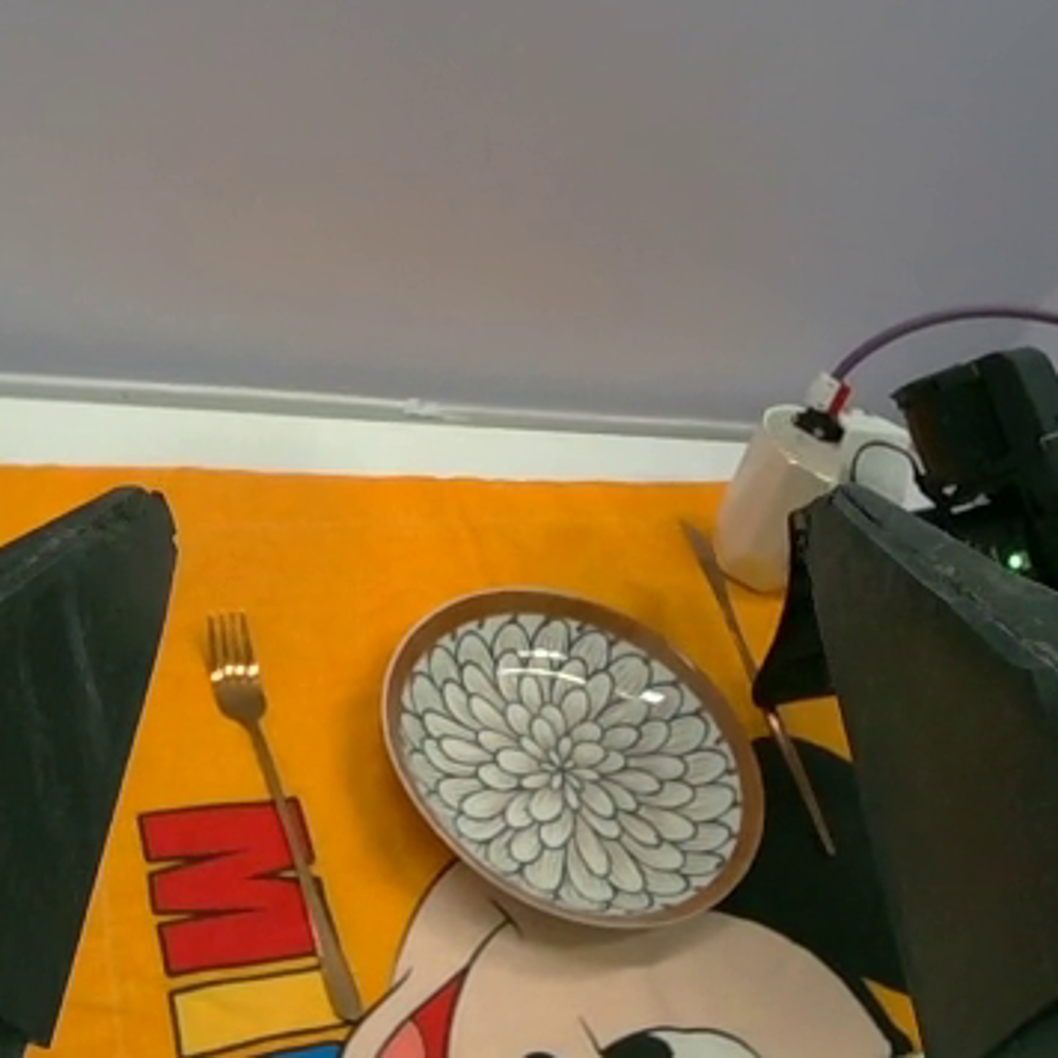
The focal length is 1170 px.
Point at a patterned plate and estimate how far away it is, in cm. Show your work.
Location: (563, 747)
Edge pixels: (430, 615), (714, 898)
Span in the image = sqrt((714 - 430)**2 + (898 - 615)**2) = 401 px
Physical span ~ 20.2 cm
Depth = focal length * physical span / span in the image = 1170 * 20.2 / 401 = 58.9 cm
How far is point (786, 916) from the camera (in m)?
0.581
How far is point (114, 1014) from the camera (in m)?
0.438
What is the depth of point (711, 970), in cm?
54.3
